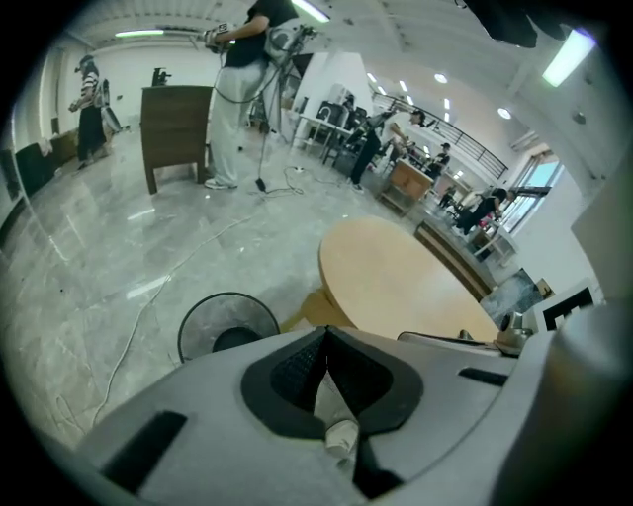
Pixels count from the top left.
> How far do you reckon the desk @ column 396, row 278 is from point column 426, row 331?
It comes to 5.2 inches.
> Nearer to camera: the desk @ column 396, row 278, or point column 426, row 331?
Point column 426, row 331 sits closer.
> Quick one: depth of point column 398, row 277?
12.8 inches or so.
